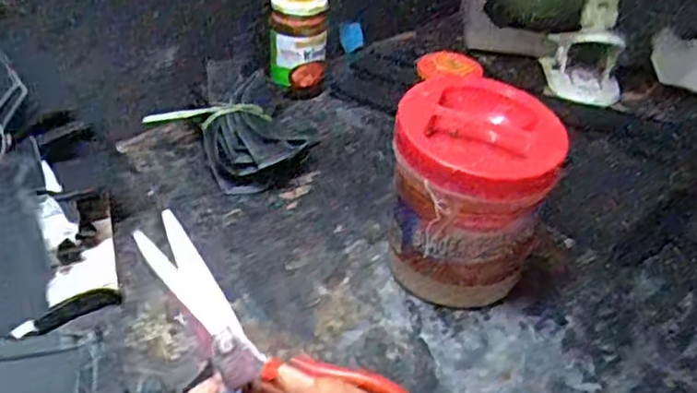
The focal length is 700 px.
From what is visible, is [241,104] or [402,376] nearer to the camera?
[402,376]

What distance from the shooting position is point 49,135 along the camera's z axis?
1.650ft

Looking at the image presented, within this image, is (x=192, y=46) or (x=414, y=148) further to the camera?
(x=192, y=46)

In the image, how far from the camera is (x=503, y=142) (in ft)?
1.652

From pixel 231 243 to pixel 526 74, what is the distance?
47.9cm

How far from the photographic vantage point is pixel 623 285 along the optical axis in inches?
22.79

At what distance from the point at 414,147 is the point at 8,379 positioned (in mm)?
295

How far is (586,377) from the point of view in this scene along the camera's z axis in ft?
1.628

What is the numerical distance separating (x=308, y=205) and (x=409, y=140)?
17.8 centimetres

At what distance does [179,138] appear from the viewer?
0.700 meters

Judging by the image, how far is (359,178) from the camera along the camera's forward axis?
0.670 metres

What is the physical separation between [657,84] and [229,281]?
1.906 feet

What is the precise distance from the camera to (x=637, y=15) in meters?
0.831

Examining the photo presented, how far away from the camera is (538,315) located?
1.756ft

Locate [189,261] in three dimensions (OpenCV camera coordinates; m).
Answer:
(-0.079, 0.032, 0.348)

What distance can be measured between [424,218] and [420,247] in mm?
27

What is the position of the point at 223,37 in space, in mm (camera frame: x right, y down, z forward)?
(-131, -167, 735)

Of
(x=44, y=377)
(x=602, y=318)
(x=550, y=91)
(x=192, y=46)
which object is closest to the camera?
(x=44, y=377)

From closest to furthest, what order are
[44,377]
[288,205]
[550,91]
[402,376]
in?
[44,377], [402,376], [288,205], [550,91]

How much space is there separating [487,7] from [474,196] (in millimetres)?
510

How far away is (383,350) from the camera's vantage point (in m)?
0.502

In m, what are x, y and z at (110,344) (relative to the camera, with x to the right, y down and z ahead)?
(-0.161, 0.100, 0.475)
